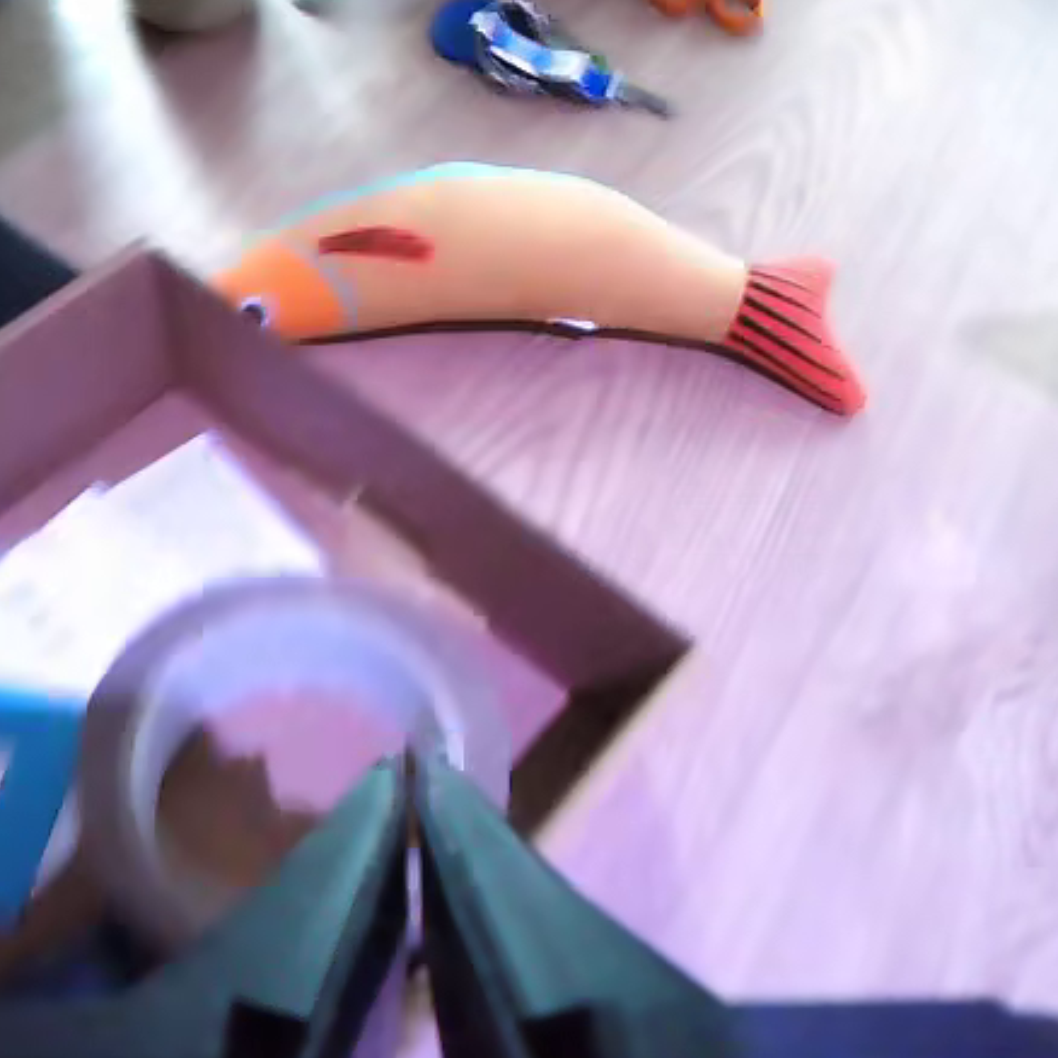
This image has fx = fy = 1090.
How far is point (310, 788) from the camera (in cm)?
31.3
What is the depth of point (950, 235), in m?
0.446
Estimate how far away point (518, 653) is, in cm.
33.4
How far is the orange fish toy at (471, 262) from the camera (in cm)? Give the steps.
Physical size ≈ 19.7 cm
Endpoints: (264, 234), (824, 310)
Size in the image = √((824 − 264)² + (310 − 234)²) = 565 px
Depth = focal length × physical size ÷ size in the image = 1090 × 19.7 ÷ 565 = 38.0 cm
